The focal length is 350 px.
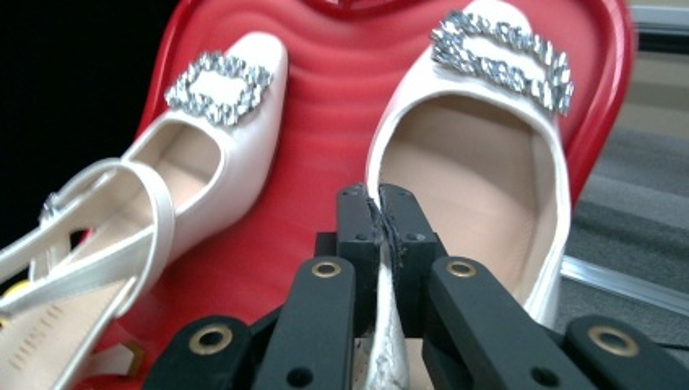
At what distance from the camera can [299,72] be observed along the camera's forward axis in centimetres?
21.4

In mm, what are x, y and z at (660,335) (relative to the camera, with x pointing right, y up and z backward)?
(956, -426, -1060)

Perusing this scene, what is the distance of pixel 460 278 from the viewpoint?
0.231ft

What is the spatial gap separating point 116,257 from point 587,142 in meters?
0.207

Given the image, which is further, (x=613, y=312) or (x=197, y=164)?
(x=613, y=312)

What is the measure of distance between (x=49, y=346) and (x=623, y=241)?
1.615 m

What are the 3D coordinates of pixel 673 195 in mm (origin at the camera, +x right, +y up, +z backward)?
(1304, -5, -1387)

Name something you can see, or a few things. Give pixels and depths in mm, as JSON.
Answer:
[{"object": "rhinestone buckle", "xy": [546, 88], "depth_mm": 133}, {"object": "red wavy shelf", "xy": [325, 104], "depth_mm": 207}]

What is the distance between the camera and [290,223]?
0.201 m

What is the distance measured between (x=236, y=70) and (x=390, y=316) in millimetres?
154

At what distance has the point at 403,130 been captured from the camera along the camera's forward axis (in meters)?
0.167

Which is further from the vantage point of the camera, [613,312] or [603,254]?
[603,254]

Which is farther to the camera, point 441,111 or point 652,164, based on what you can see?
point 652,164

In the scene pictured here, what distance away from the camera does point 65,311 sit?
161 millimetres

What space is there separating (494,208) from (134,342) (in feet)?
0.719

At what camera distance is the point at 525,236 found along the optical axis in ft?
0.451

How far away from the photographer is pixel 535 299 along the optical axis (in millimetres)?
108

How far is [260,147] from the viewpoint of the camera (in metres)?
0.188
